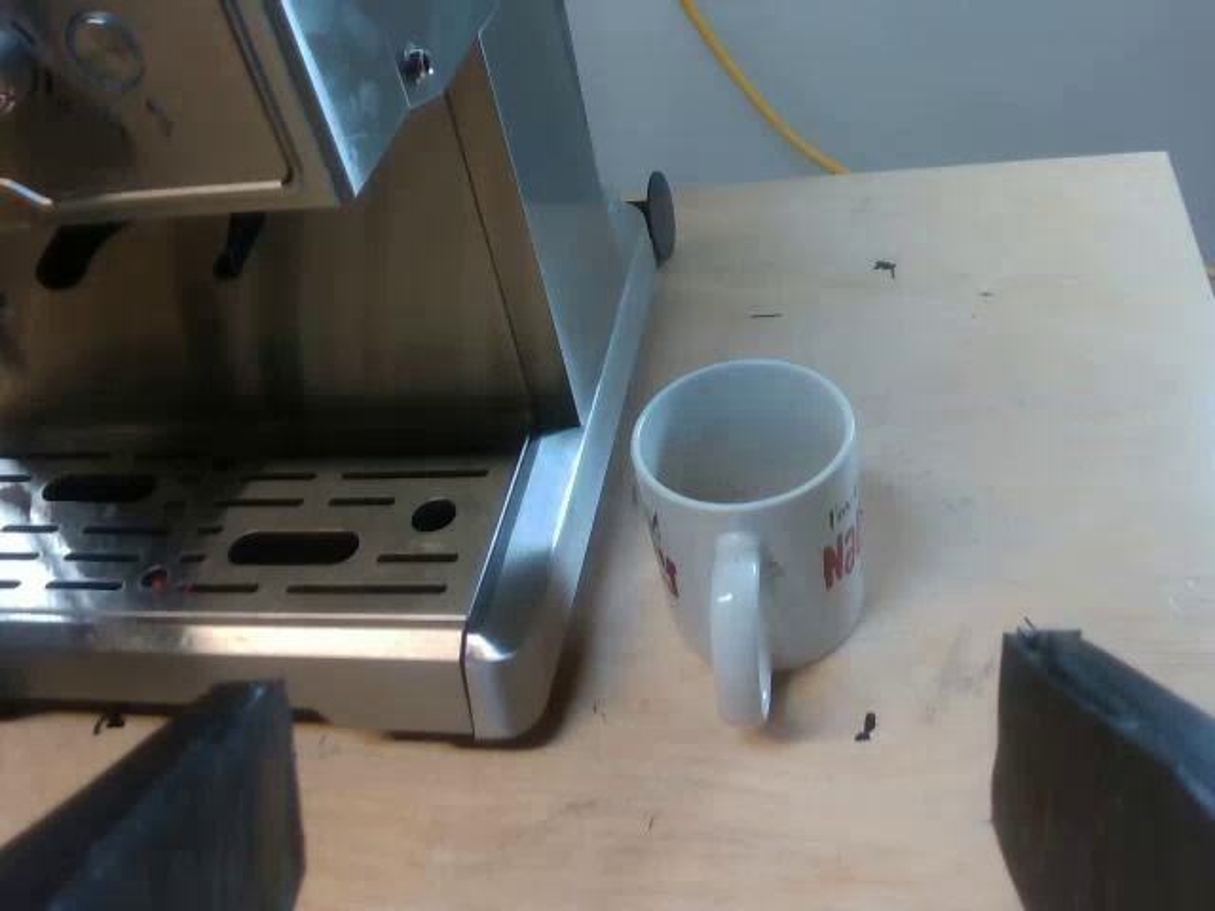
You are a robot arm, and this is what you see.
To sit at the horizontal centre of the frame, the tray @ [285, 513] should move right.
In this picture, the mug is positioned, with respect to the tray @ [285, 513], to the right.
